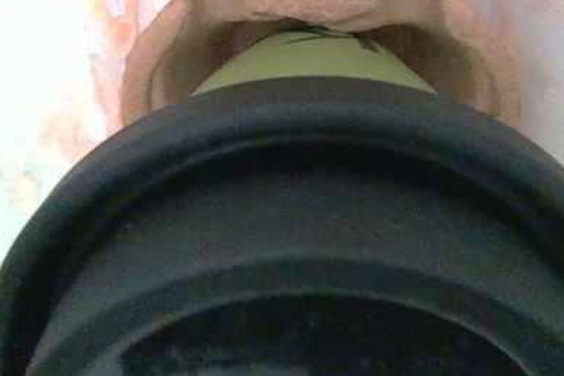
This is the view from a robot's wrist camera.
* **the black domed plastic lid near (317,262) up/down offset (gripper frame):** 35mm up.
